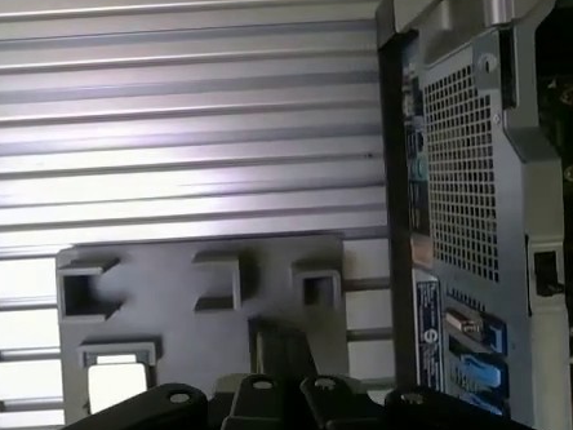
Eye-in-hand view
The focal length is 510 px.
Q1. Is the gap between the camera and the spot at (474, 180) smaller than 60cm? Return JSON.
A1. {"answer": true}

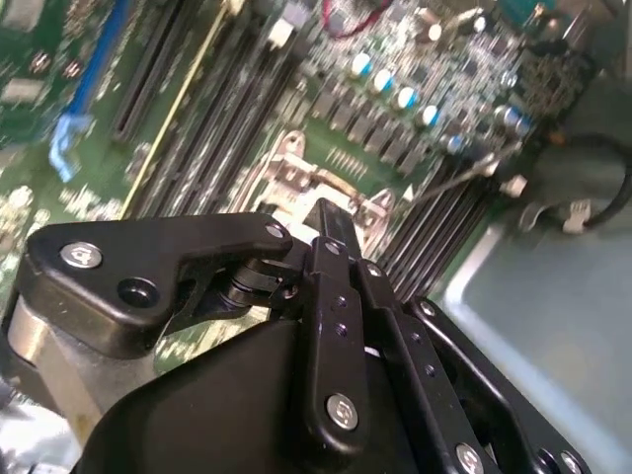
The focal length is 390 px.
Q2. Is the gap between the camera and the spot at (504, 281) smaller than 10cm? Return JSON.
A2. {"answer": false}

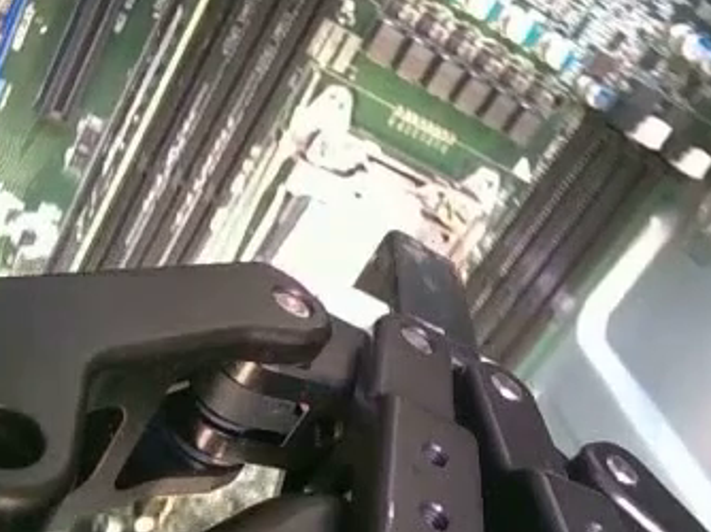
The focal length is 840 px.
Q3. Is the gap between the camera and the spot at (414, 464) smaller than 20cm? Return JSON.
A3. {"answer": true}

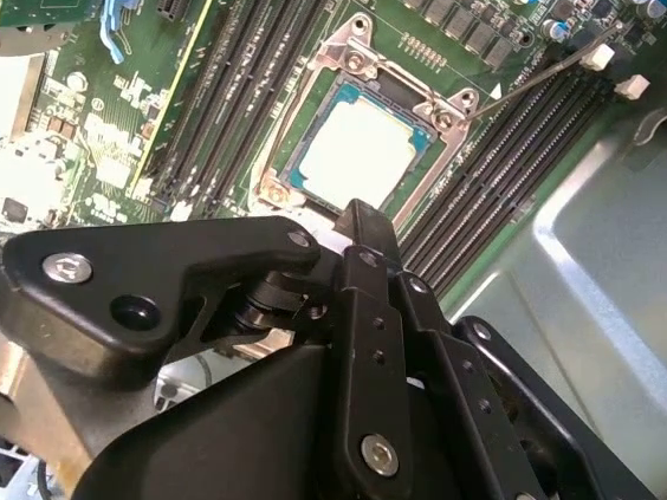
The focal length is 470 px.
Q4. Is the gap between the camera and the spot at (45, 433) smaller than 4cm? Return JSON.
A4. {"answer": false}

